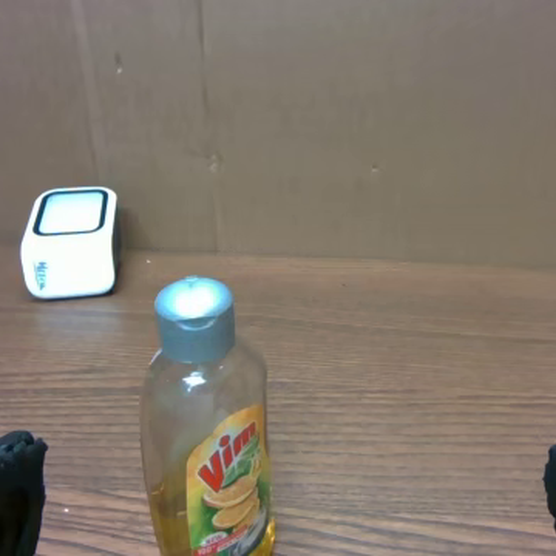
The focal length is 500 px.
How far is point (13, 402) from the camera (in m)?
0.382
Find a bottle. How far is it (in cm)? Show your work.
Location: (204, 400)
Opposite edges: (141, 420), (264, 414)
Span in the image = sqrt((264 - 141)**2 + (420 - 414)**2) = 123 px
Real span ~ 5.3 cm
Depth = focal length * real span / span in the image = 500 * 5.3 / 123 = 21.5 cm
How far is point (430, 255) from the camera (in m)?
0.624
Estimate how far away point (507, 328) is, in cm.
48.6
